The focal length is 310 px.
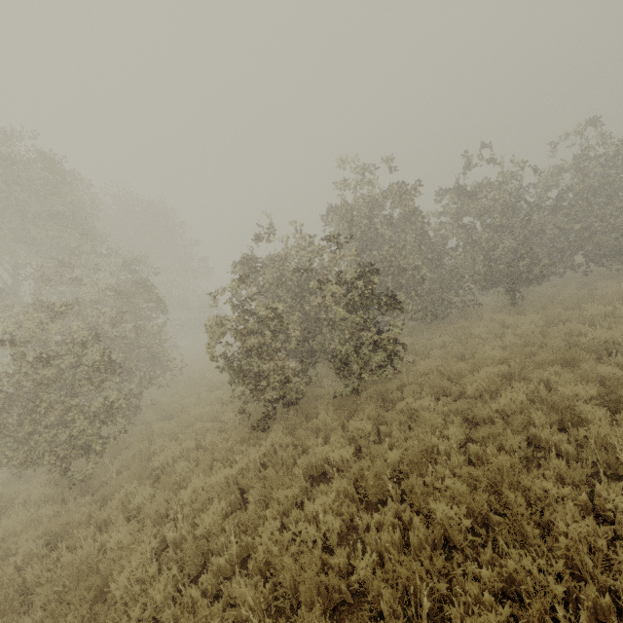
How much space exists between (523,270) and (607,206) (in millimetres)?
5108

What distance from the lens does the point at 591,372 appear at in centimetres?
657

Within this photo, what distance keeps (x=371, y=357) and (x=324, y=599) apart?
5099 millimetres

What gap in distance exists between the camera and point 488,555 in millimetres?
3559

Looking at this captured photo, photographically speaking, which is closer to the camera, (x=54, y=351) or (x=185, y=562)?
(x=185, y=562)

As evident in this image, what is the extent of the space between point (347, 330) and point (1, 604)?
7240 mm

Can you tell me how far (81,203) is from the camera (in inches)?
605

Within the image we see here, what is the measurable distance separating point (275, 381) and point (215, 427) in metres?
2.72

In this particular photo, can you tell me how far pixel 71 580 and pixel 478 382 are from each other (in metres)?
7.95

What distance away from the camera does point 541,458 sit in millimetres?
5066

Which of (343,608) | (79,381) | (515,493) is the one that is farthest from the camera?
(79,381)

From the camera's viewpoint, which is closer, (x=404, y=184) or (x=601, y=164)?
(x=404, y=184)

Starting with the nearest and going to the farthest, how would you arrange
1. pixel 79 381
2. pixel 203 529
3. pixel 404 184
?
pixel 203 529
pixel 79 381
pixel 404 184

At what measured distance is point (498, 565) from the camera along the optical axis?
3572 mm

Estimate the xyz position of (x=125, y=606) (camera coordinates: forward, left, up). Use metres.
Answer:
(4.04, 2.41, -3.83)

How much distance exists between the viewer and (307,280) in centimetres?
1038

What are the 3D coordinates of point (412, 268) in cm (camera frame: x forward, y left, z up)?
(1161, -375, 161)

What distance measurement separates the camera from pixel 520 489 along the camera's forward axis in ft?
13.6

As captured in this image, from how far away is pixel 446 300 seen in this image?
13500mm

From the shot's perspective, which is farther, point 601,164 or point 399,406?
point 601,164

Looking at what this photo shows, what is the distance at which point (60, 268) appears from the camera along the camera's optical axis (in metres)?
11.6

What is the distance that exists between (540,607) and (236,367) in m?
6.48

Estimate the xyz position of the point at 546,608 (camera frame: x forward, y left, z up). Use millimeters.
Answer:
(2928, -2210, -2795)
